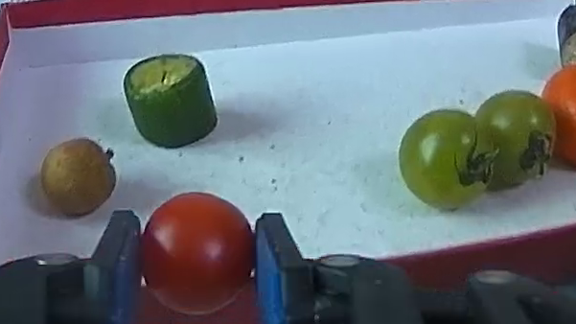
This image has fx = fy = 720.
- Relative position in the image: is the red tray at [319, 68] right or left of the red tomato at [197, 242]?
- Right
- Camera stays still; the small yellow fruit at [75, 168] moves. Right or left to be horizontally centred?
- Right
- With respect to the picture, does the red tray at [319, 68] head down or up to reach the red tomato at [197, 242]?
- Down
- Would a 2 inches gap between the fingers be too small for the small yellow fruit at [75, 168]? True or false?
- False
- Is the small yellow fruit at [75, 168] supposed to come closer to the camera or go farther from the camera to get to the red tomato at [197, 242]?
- Closer
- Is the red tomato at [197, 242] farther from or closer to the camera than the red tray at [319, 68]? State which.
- Closer
